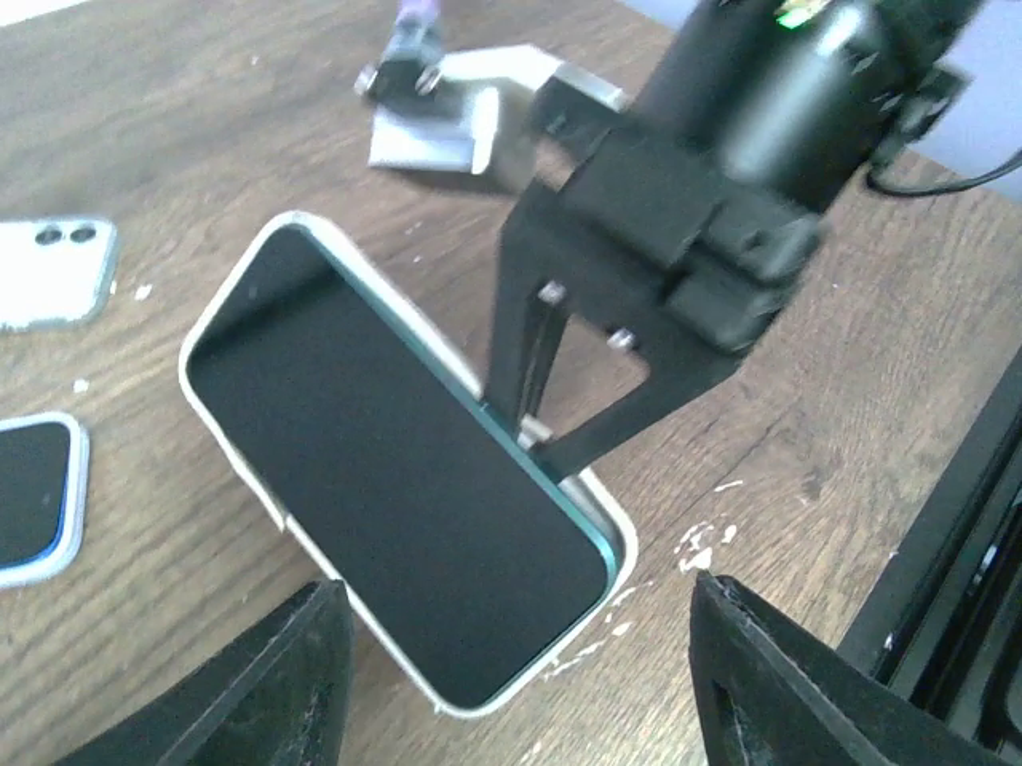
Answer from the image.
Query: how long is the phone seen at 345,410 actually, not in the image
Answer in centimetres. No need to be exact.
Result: 15 centimeters
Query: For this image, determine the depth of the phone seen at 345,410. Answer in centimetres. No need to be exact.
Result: 18 centimeters
